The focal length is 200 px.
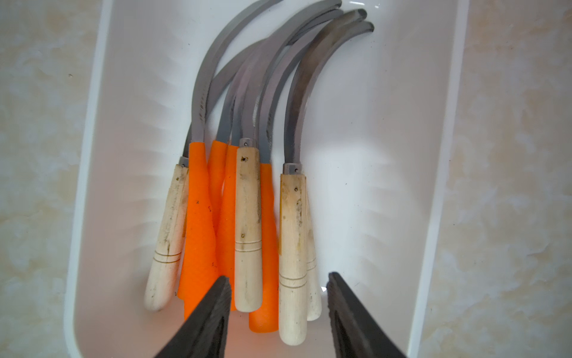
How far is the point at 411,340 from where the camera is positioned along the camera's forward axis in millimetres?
138

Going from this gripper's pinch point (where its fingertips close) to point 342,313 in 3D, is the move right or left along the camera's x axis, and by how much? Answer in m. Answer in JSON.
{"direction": "right", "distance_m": 0.025}

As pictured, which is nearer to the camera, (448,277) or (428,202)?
(428,202)

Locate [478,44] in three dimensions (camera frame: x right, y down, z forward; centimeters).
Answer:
(20.3, -12.3, 20.4)

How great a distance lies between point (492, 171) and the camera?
0.203 m

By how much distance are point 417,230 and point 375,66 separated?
149 mm

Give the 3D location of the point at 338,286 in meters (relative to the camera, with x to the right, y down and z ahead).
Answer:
(0.026, 0.046, 0.087)

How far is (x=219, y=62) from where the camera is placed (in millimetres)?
208

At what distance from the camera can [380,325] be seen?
0.169 meters

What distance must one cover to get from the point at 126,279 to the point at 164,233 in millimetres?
49

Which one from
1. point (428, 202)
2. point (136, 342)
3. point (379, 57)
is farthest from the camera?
point (379, 57)

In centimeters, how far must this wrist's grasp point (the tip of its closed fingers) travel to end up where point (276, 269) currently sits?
10.2

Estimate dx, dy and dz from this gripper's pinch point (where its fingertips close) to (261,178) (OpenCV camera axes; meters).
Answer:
(-0.018, -0.047, 0.097)

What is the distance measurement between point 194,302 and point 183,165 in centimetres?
11.2

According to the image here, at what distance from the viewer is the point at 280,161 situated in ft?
0.677

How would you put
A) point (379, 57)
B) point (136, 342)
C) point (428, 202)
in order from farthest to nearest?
1. point (379, 57)
2. point (136, 342)
3. point (428, 202)

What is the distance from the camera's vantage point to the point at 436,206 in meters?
0.137

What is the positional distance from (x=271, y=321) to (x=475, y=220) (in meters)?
0.224

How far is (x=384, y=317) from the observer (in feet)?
0.546

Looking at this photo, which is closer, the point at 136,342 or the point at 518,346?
the point at 136,342

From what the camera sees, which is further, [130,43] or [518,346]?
[518,346]

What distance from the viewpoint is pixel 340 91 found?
20.3 centimetres

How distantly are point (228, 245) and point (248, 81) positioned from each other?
150 mm

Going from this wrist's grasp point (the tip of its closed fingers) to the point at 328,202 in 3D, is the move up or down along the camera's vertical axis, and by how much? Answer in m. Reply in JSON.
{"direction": "up", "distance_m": 0.023}

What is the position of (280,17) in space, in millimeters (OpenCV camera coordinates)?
(0, -150, 206)

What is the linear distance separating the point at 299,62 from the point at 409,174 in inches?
5.45

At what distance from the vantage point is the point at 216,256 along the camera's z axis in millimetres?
182
